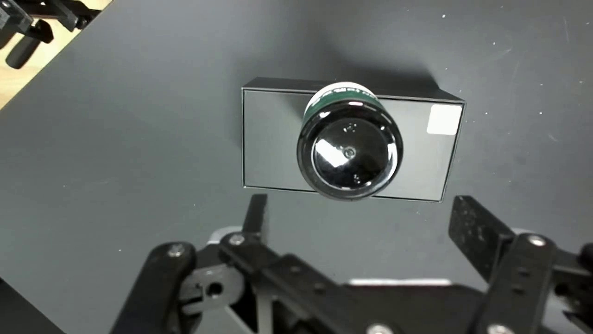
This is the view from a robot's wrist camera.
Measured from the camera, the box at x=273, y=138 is 32cm away.
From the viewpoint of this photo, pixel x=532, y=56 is 35cm away.
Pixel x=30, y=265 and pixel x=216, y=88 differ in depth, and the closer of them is pixel x=216, y=88.
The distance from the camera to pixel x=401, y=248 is 45cm.
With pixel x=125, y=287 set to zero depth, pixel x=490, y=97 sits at -14cm.
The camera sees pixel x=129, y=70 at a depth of 38cm.
